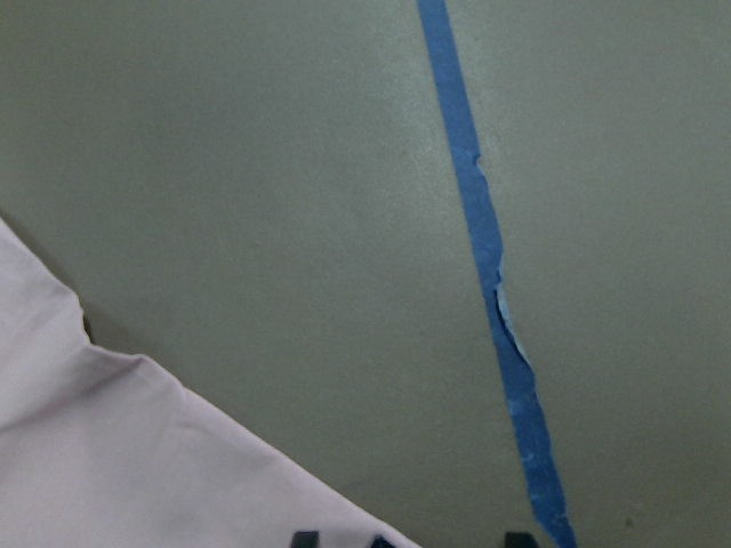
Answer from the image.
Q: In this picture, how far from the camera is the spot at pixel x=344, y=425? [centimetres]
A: I'd say 16.3 cm.
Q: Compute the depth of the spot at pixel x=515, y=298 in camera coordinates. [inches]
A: It's roughly 6.6 in from the lens.
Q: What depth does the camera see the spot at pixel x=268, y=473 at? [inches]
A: 6.4 in, roughly.
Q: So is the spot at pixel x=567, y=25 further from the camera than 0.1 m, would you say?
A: yes
